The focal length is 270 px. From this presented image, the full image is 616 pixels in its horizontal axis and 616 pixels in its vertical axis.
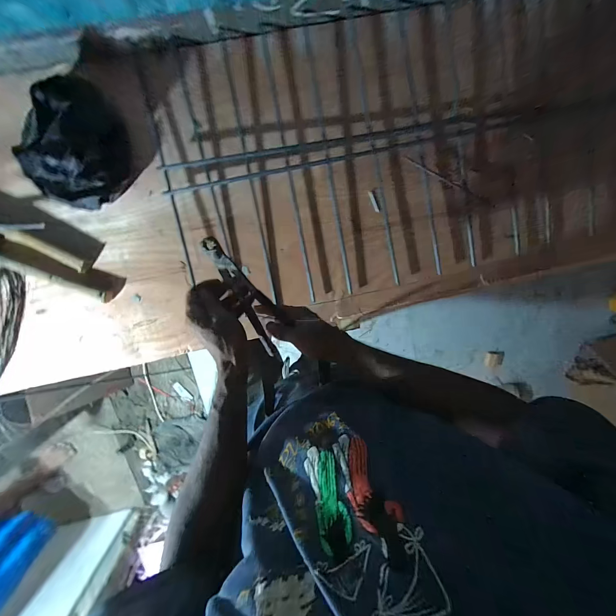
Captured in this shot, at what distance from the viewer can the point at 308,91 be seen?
1.957 ft

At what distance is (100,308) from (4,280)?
20.8cm

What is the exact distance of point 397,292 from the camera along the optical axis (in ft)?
2.21

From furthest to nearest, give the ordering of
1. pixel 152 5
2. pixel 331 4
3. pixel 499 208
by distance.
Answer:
1. pixel 499 208
2. pixel 331 4
3. pixel 152 5

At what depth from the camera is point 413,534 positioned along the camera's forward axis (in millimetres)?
174

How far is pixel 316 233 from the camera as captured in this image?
25.13 inches

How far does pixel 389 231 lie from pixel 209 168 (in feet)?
1.43

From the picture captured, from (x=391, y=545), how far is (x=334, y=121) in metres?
0.72

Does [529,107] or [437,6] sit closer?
[437,6]

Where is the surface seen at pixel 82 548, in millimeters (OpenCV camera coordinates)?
(-1115, 1189, 1317)

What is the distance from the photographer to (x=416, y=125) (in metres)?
0.62

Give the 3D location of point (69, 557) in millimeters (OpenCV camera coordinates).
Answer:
(-1149, 1200, 1282)

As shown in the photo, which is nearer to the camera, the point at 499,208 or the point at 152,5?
the point at 152,5

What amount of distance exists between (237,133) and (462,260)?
2.027 feet

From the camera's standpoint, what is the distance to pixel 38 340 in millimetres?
623

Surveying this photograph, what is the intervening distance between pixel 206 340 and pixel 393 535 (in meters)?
0.29

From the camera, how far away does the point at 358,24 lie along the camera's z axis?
1.926 ft

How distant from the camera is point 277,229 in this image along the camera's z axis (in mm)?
631

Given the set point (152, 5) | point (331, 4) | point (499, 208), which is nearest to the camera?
point (152, 5)

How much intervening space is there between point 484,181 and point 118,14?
2.707ft

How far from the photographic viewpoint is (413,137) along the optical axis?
2.044 ft

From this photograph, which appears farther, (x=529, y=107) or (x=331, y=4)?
(x=529, y=107)

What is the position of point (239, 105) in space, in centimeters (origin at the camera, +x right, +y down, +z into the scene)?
(-15.1, -44.7, 58.7)
